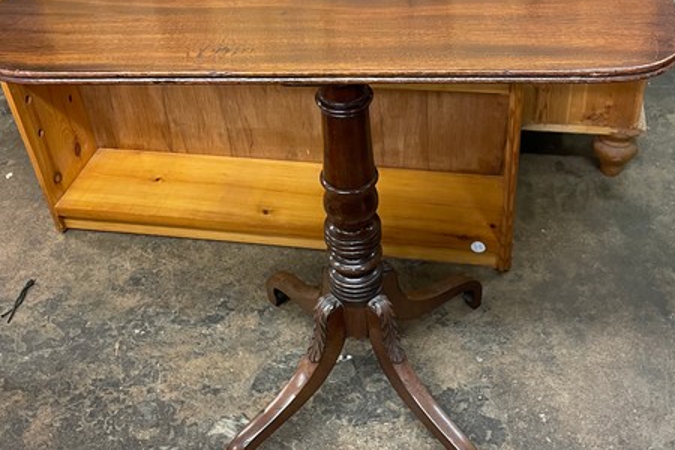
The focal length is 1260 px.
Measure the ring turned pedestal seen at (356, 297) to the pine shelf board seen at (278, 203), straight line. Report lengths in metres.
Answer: Roughly 0.45 metres
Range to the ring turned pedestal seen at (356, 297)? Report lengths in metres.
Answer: Roughly 1.81 metres
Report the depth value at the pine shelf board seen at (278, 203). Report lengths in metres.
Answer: Roughly 2.22 metres
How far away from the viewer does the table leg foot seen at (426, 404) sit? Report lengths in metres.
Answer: Roughly 1.80 metres
